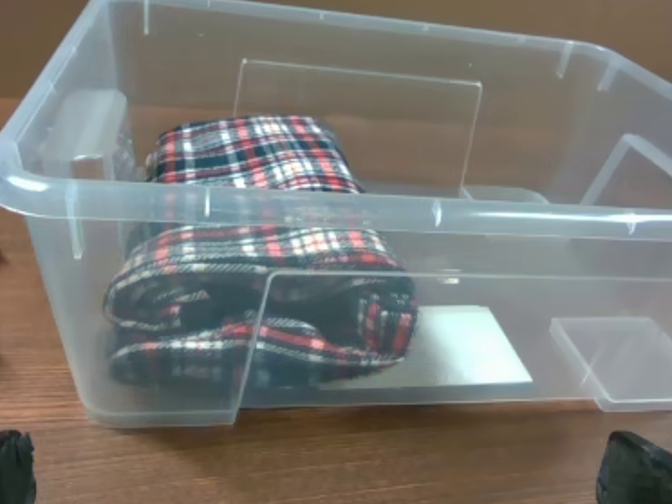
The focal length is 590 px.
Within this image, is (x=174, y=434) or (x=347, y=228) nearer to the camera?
(x=347, y=228)

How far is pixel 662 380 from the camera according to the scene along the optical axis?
1.052ft

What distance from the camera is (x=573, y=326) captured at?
278 millimetres

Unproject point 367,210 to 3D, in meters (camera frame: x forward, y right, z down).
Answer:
(0.201, 0.011, -0.014)

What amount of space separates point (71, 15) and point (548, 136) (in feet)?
1.41

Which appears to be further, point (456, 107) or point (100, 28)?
point (456, 107)

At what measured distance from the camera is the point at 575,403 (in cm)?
33.0

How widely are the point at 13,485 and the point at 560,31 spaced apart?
657 mm

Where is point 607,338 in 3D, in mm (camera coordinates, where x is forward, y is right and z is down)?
(289, 133, 42)

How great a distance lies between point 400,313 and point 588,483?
134mm

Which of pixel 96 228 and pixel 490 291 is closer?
pixel 96 228

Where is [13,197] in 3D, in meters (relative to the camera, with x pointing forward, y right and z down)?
(0.180, -0.101, -0.017)

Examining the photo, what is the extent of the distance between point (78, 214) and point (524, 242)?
0.531ft

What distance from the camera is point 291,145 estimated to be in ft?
1.25

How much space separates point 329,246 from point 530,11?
49.4 cm

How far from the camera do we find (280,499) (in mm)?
252

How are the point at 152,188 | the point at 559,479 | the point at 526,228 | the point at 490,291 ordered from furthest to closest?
the point at 559,479
the point at 490,291
the point at 526,228
the point at 152,188

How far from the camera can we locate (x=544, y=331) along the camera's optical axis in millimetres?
278

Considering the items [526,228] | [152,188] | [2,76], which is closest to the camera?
[152,188]

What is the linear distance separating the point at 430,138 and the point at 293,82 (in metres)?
0.12

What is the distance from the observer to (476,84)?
18.25 inches

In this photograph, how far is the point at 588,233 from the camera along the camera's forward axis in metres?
0.22

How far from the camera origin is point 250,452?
0.882 ft
